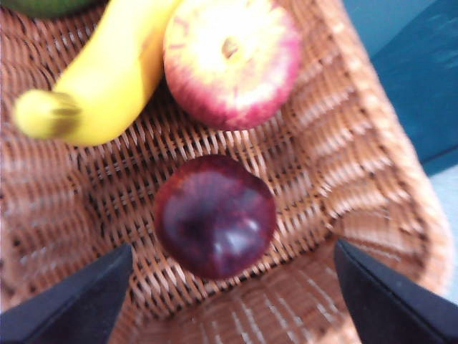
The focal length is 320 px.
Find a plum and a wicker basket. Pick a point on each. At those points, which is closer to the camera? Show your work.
Plum: at (214, 216), depth ≈ 13.7 cm
Wicker basket: at (372, 164), depth ≈ 16.9 cm
Comparison: 13.7 < 16.9
Answer: plum
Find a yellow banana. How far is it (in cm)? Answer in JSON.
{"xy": [100, 79], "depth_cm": 14.4}
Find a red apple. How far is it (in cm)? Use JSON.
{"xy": [230, 60], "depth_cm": 14.8}
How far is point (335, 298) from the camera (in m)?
0.161
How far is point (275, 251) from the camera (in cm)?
20.1
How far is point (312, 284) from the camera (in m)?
0.176
